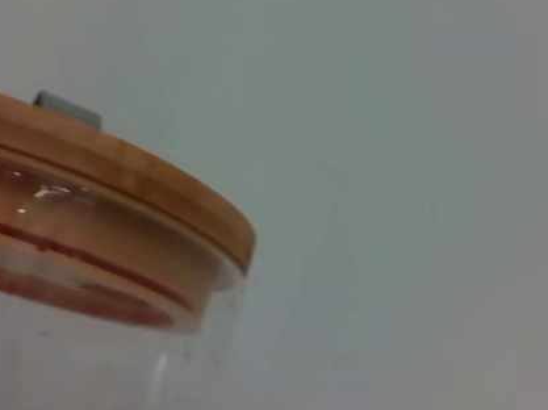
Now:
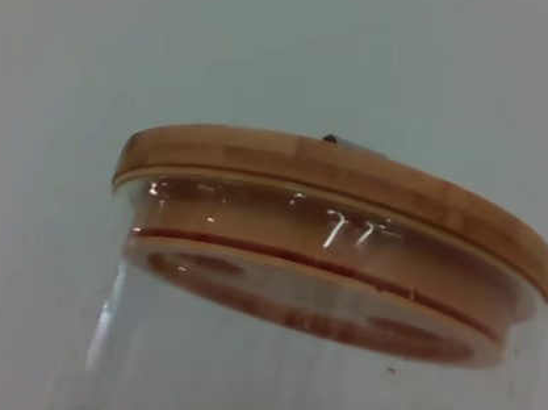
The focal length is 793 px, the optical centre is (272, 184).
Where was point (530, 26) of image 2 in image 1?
[298, 7]
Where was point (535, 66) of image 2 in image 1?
[300, 46]
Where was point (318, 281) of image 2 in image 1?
out of view
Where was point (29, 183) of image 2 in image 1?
out of view
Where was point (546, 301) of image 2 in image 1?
[243, 273]
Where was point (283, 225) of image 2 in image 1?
out of view
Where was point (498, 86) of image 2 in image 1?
[265, 63]
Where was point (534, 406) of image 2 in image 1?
[269, 378]
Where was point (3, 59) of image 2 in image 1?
out of view
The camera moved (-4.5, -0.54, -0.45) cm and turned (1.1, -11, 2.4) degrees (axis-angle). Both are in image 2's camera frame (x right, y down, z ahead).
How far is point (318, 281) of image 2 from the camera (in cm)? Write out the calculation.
Same point in image 1: out of view, so can't triangulate
Depth by eye ~ 22.4 cm
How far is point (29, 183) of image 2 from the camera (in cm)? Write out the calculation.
Same point in image 1: out of view, so can't triangulate
Depth by eye ~ 53.2 cm
